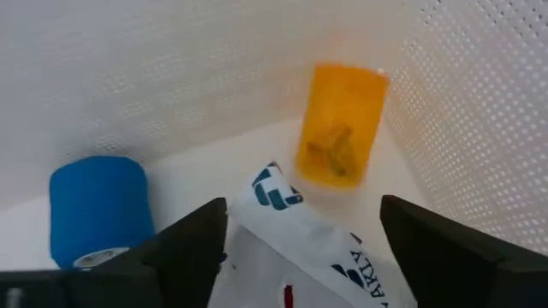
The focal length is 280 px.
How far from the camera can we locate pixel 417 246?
83 mm

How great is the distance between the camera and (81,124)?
13.4 centimetres

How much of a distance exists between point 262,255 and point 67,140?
0.395ft

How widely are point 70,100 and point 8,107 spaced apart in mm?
21

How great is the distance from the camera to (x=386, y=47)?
165 millimetres

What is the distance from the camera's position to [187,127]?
0.553 ft

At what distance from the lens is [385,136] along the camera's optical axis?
0.192 m

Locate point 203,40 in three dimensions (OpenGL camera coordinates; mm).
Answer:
(-31, 49, -117)

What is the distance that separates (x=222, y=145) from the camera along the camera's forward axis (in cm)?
19.0

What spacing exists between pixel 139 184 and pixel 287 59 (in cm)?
11.0

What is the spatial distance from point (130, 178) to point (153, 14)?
95 millimetres

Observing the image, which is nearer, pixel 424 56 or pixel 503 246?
pixel 503 246

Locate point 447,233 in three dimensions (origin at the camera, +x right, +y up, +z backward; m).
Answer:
(0.045, -0.020, -0.072)

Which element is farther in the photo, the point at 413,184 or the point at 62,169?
the point at 413,184

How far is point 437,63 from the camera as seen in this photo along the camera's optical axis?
0.478 ft

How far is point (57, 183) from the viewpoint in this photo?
0.145 m

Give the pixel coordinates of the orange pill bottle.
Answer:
[337,128]

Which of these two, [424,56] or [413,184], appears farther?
[413,184]
